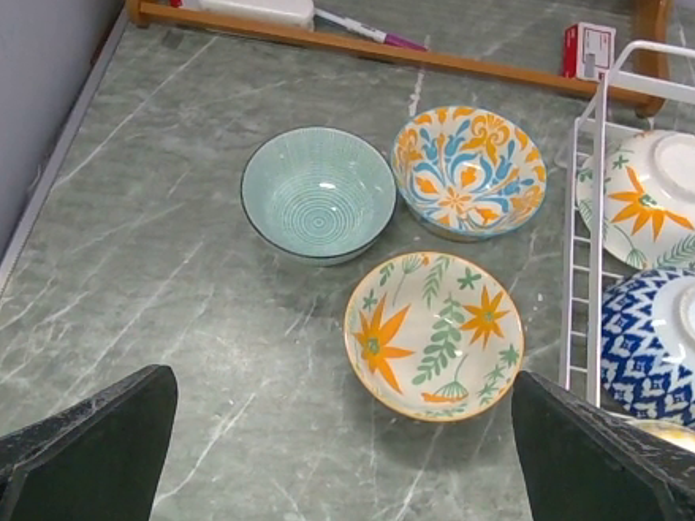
If only the right half of the picture were kept, would the blue-and-white bowl at pixel (x=684, y=350) be cropped out?

No.

If air were blown at the blue-and-white bowl at pixel (x=684, y=350) from the photo's middle outward, which way would the blue-and-white bowl at pixel (x=684, y=350) be pushed, left or right?

Right.

